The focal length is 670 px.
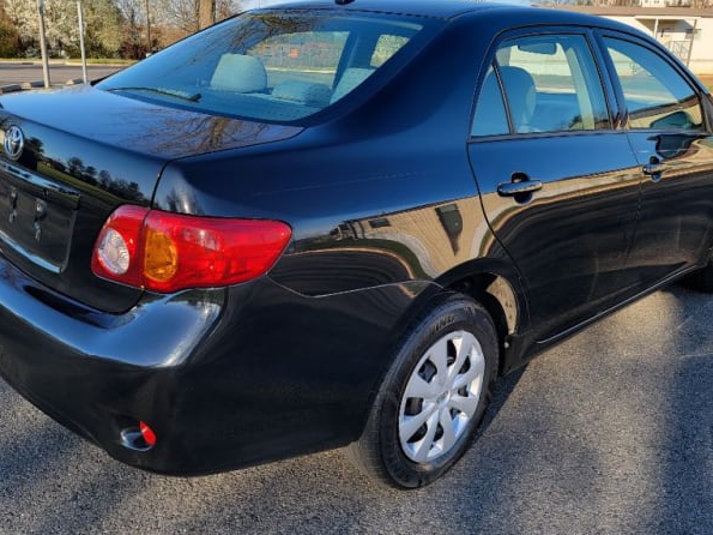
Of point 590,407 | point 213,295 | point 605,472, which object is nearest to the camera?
point 213,295

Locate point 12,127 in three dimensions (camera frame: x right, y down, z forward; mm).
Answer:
(-1088, -441, 2058)

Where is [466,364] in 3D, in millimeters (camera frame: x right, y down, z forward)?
(391, 342, 2413)

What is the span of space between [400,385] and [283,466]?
0.63 meters

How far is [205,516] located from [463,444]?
945 mm

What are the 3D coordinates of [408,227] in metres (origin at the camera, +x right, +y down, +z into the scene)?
(0.15, -0.12, 2.01)

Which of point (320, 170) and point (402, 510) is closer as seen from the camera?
point (320, 170)

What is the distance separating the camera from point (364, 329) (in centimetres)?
195

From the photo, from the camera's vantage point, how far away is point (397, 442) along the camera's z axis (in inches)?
86.8

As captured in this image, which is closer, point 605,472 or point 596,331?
point 605,472

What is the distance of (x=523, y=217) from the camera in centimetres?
243

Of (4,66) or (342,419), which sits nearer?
(342,419)

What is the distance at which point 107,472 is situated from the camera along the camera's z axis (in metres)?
2.34

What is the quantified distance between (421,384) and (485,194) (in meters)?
0.67

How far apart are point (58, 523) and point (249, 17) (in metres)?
2.25

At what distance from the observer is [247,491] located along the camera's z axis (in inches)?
90.7

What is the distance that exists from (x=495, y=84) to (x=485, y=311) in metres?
0.82

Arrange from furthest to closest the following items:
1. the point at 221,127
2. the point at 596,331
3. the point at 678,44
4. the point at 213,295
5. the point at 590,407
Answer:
the point at 678,44 → the point at 596,331 → the point at 590,407 → the point at 221,127 → the point at 213,295

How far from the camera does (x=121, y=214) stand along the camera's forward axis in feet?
5.59

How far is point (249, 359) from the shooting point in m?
1.73

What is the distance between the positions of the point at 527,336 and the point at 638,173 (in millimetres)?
970

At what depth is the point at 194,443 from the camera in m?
1.76

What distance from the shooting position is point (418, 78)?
86.7 inches
